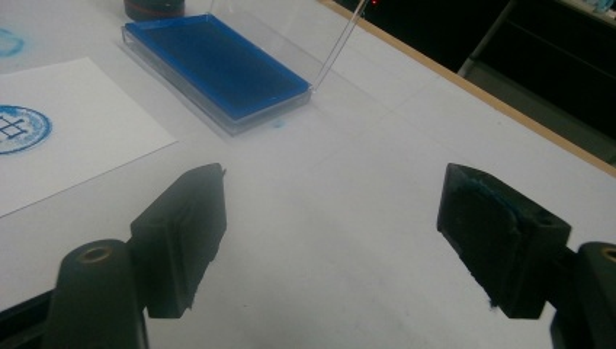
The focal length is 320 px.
point <263, 230> distance from lens	17.6 centimetres.
further back: point <275, 92> or point <467, 223>	Point <275, 92>.
distance camera to point <484, 64>	146.1 centimetres.
depth at point <504, 234>	7.2 centimetres.
